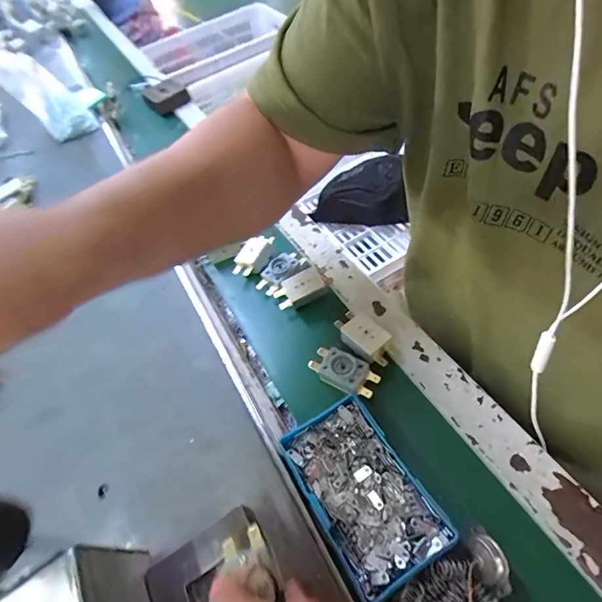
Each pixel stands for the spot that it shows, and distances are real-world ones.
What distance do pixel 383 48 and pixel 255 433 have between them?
10.90 inches

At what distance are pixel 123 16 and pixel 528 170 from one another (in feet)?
6.650

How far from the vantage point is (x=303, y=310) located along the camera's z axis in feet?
1.253

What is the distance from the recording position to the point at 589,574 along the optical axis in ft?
0.742

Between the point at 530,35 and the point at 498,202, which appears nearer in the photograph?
the point at 530,35

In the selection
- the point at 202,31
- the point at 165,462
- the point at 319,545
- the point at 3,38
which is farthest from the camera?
the point at 202,31

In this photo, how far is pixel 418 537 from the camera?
0.239 meters

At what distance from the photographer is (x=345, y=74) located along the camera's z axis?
239mm

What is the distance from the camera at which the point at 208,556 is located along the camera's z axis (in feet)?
0.732

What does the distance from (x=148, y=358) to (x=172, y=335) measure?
0.028 meters

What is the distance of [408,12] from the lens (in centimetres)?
21.2

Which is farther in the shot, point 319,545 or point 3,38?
point 3,38

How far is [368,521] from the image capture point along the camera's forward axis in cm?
25.2

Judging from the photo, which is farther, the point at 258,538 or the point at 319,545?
the point at 319,545

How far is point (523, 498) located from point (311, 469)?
145mm

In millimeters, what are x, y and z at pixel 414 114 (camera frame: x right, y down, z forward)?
(78, -128, 258)

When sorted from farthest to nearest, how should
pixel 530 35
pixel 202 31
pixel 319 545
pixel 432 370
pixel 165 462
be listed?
1. pixel 202 31
2. pixel 432 370
3. pixel 165 462
4. pixel 319 545
5. pixel 530 35

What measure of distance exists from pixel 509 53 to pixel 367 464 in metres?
0.267

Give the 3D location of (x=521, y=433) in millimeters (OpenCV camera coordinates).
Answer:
(162, 98, 277)

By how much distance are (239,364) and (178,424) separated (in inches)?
3.02

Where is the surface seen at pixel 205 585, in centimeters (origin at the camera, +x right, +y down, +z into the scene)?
(-5.4, 16.2, 21.3)

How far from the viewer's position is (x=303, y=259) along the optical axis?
1.358ft

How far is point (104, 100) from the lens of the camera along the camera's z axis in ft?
2.277
